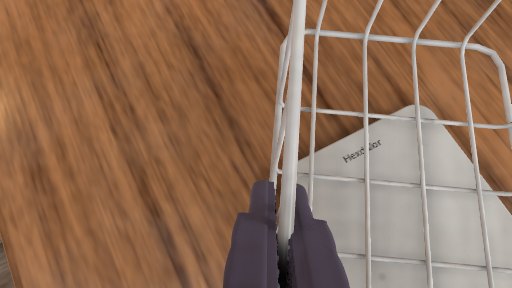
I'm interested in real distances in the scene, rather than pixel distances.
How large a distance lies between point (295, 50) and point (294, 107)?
29 millimetres

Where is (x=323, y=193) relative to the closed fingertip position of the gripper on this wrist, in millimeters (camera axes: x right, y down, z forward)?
(50, 13, 146)

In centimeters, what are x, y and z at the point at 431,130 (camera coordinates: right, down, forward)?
(16.9, -1.3, 37.4)

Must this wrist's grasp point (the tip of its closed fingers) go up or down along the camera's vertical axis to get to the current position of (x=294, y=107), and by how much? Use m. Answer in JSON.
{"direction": "up", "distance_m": 0.047}

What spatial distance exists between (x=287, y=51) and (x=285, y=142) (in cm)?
12.0

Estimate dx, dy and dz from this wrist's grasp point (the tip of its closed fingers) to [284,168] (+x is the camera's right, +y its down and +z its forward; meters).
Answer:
(0.000, -0.022, -0.052)

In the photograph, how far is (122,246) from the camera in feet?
1.151

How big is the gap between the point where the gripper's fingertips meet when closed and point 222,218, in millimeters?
165

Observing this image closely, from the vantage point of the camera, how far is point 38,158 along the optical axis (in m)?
0.381

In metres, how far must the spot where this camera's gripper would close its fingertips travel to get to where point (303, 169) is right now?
0.157

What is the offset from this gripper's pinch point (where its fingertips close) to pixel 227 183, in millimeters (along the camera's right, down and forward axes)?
(-38, 7, 167)

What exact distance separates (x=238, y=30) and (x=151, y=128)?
14.8 cm

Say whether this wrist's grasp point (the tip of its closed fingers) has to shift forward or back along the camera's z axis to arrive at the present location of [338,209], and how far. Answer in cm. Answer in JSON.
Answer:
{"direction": "forward", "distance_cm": 14.0}

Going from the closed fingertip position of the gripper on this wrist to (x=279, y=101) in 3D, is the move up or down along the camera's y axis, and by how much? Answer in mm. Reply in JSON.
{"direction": "up", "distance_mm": 67}

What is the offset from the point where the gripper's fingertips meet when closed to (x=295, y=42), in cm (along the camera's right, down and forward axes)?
(0.7, -7.7, -3.0)

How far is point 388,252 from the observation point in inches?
13.09

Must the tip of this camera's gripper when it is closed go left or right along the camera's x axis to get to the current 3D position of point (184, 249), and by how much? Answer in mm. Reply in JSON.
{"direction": "left", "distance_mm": 76}

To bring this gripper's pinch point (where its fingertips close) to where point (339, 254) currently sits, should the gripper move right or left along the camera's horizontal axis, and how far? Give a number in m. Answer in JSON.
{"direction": "right", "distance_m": 0.052}

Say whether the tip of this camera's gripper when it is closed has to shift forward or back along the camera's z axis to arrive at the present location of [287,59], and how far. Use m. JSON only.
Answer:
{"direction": "forward", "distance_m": 0.063}

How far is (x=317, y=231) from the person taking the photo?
0.481ft
